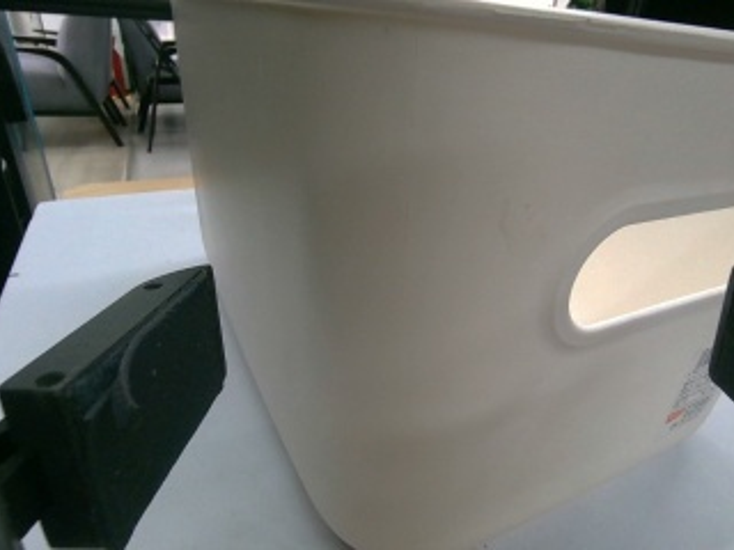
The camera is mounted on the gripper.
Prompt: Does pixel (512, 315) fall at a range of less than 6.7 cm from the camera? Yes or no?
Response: no

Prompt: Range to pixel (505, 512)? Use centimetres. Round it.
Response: ~16 cm

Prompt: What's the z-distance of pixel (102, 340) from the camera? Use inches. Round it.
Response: ~3 in

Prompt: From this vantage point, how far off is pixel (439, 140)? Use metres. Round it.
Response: ~0.08 m

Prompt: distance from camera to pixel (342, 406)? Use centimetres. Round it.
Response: ~12 cm

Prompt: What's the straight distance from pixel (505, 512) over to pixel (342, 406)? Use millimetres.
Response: ~78 mm

